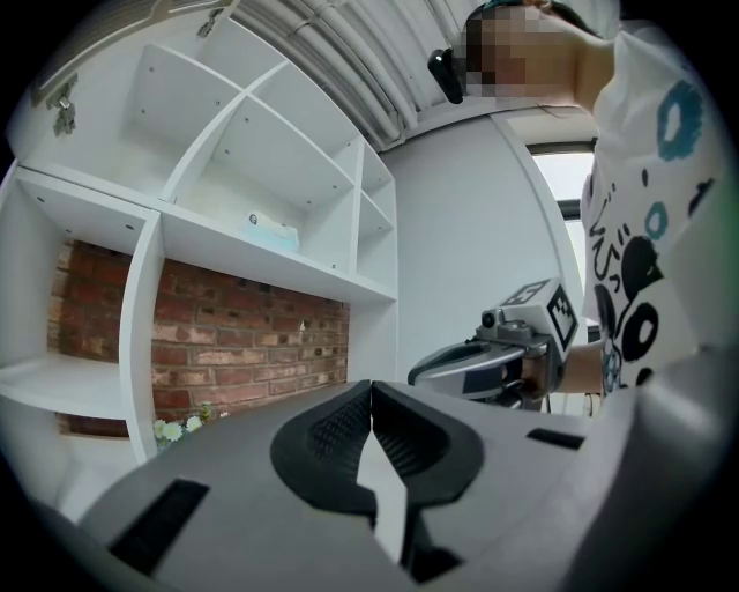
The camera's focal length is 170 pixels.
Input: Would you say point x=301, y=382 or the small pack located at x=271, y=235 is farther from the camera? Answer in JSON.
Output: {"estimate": "point x=301, y=382"}
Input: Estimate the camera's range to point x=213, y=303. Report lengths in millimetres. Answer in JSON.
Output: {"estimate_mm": 396}
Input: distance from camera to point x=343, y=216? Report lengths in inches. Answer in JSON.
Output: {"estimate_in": 19.9}
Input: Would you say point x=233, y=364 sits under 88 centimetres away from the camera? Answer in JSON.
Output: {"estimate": true}
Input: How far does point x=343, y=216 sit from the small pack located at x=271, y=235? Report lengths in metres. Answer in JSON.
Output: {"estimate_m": 0.249}
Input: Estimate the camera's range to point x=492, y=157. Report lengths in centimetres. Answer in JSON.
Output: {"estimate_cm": 82.8}
